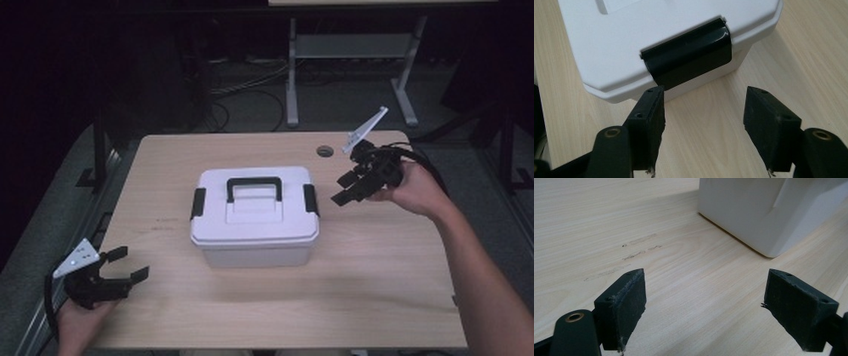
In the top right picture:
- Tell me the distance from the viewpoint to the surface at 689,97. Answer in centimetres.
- Depth: 27.9 cm.
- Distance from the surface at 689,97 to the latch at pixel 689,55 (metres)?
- The distance is about 0.144 m.
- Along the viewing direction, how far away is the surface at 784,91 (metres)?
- 0.272 m.
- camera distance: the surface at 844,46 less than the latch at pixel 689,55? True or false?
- false
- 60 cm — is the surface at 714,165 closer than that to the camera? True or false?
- true
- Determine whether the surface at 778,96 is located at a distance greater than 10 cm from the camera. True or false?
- true
